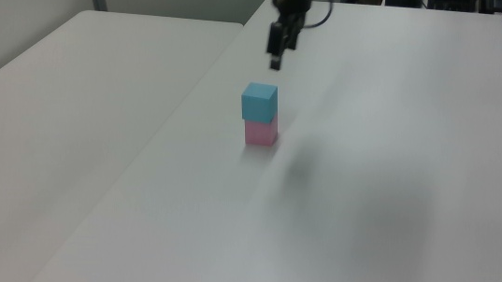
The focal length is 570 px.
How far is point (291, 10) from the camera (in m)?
1.029
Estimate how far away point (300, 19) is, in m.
1.082
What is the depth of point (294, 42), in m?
1.154
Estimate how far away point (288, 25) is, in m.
1.049
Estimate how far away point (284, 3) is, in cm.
102.4
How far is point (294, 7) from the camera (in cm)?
102.5
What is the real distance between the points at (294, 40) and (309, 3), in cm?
12.6
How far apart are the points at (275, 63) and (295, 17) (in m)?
0.096
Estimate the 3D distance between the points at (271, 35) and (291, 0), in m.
0.069
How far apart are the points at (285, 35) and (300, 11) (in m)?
0.058
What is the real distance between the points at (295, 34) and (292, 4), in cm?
12.7
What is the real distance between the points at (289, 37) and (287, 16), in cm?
4.2
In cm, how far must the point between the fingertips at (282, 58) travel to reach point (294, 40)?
4.8
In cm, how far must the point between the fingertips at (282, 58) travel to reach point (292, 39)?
4.8
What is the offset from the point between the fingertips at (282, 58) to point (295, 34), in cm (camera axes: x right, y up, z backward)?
2.7, 5.0, -0.6
